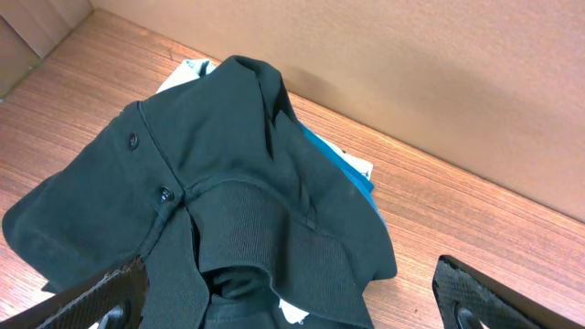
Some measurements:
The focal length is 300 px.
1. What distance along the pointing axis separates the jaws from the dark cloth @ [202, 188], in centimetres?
I'd say 10.3 centimetres.
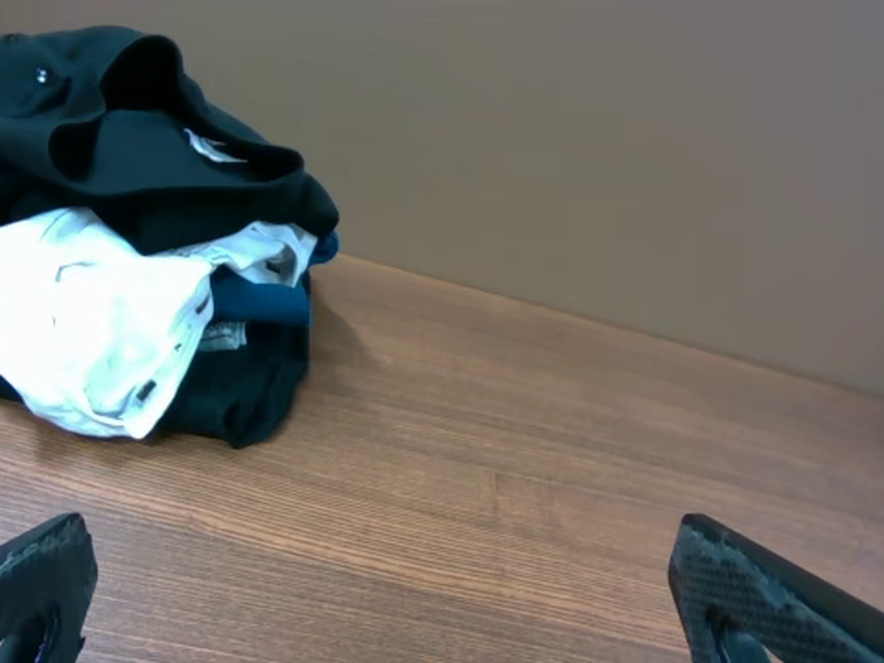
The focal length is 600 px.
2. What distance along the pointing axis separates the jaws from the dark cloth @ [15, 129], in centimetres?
I'd say 22.5 centimetres.
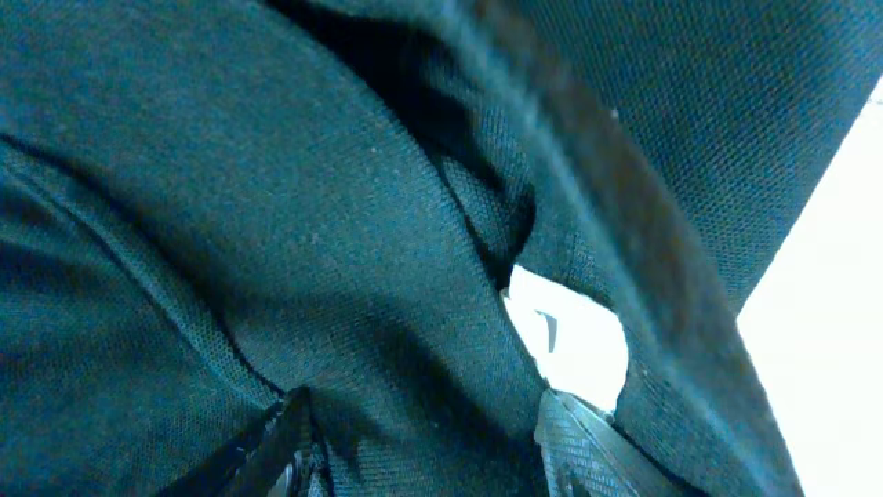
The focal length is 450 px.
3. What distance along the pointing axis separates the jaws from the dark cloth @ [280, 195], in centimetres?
I'd say 2.6 centimetres.
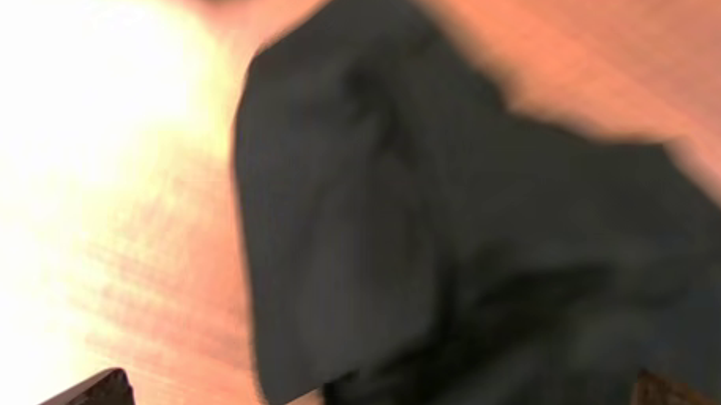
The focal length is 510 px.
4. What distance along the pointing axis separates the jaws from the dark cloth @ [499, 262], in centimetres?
I'd say 16.6 centimetres.
